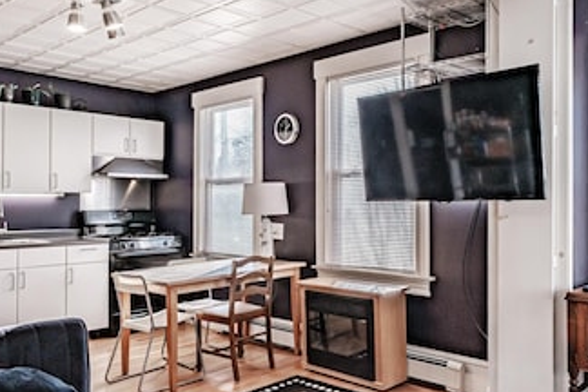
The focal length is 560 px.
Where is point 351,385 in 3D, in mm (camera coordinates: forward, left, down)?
(3861, -408, 1341)

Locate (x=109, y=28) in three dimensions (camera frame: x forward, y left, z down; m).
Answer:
(3.65, 1.11, -1.01)

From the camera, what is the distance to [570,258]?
2.84 m

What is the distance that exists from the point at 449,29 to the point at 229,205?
2807 millimetres

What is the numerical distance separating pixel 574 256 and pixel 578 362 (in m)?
0.57

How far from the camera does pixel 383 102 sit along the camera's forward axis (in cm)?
349

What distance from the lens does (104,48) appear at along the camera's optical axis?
4.84m

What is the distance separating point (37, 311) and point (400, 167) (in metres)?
3.60

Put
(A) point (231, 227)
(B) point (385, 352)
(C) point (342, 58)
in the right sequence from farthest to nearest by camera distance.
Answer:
(A) point (231, 227) → (C) point (342, 58) → (B) point (385, 352)

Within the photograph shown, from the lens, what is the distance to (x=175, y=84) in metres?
6.20

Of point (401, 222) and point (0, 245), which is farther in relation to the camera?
point (0, 245)

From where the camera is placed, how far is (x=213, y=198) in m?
5.90

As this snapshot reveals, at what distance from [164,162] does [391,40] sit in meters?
3.25

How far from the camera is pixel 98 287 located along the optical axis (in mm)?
5518

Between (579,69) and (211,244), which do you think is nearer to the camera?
(579,69)

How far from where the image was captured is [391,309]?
151 inches

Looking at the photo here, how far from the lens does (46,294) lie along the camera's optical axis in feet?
17.1

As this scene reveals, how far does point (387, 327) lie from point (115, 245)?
3099mm

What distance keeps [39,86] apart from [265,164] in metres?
2.35

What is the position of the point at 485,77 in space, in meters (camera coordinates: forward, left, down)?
(2.92, -1.01, -0.62)

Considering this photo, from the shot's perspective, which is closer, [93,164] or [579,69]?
[579,69]

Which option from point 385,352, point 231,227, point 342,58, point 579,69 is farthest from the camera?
point 231,227

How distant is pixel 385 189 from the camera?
358 cm
